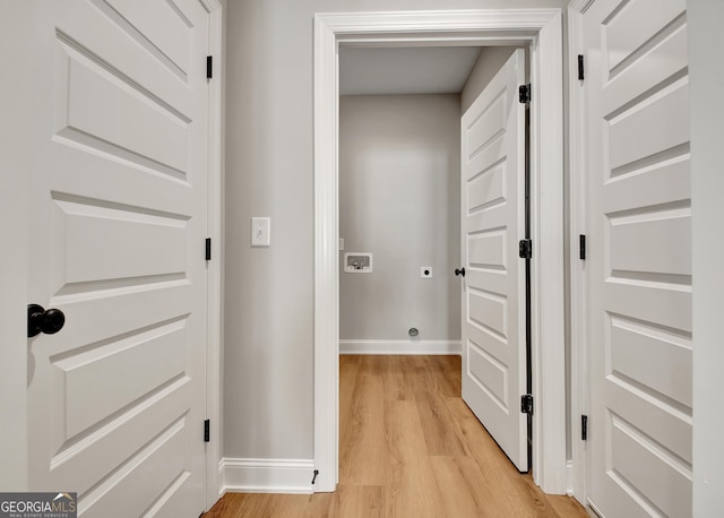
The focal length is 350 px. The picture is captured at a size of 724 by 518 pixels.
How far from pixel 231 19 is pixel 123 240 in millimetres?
1166

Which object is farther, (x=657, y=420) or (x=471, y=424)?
(x=471, y=424)

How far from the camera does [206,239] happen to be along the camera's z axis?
4.47 feet

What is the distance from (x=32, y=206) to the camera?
692 millimetres

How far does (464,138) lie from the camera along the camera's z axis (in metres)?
2.33

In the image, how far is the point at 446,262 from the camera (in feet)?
11.5

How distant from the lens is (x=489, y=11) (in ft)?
4.87

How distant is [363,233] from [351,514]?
8.28 ft

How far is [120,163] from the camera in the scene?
92 cm

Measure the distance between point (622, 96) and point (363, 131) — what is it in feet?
8.59

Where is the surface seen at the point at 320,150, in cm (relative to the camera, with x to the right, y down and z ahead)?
(-18, -46, 148)

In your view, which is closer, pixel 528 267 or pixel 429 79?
pixel 528 267

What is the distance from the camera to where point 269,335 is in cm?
150

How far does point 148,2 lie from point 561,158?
5.19 feet

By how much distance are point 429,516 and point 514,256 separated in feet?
3.75

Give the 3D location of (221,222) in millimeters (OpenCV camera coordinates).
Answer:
(-596, -156, 1464)

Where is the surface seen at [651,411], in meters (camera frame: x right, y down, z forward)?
(0.88, 0.46, 1.05)

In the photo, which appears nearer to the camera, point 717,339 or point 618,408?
point 717,339

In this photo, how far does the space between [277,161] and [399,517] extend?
1.52 m

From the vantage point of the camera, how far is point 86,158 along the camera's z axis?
2.65ft

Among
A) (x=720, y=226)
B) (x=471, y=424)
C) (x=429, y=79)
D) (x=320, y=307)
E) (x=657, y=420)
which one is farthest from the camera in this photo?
(x=429, y=79)

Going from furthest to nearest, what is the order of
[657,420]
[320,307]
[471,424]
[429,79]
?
[429,79]
[471,424]
[320,307]
[657,420]

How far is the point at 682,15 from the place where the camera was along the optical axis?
0.94 m
